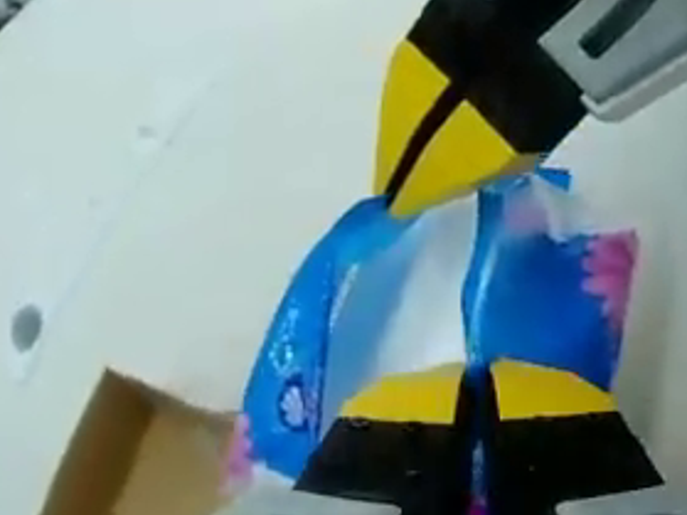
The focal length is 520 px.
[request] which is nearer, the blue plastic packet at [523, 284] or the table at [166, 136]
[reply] the blue plastic packet
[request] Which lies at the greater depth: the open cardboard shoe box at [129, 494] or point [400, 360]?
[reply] the open cardboard shoe box at [129, 494]
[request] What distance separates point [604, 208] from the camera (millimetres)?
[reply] 305 mm
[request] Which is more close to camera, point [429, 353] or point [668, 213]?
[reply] point [429, 353]
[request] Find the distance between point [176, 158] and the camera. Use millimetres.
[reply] 430 mm
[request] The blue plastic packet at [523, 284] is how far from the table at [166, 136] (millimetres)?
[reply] 393 mm
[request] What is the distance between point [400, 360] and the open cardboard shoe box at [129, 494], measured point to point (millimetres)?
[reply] 242 mm
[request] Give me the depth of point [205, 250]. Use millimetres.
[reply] 374 mm
